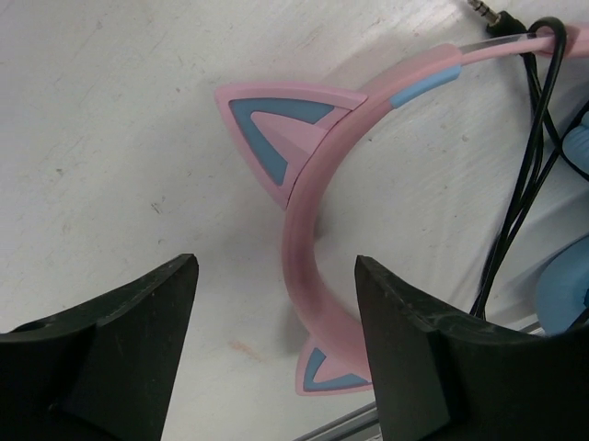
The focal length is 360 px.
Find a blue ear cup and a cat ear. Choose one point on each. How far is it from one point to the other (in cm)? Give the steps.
Blue ear cup: pixel (563, 284), depth ≈ 18.0 cm
Cat ear: pixel (277, 121), depth ≈ 12.9 cm
Difference across the image ≈ 15.8 cm
Depth difference = 18.0 − 12.9 = 5.1 cm
Total distance = √(difference across the image² + depth difference²) = √(15.8² + 5.1²) = 16.6 cm
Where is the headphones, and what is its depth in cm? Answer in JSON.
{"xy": [295, 130], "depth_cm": 12.9}
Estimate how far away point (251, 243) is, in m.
0.19
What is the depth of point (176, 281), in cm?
12.7
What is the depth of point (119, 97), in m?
0.15
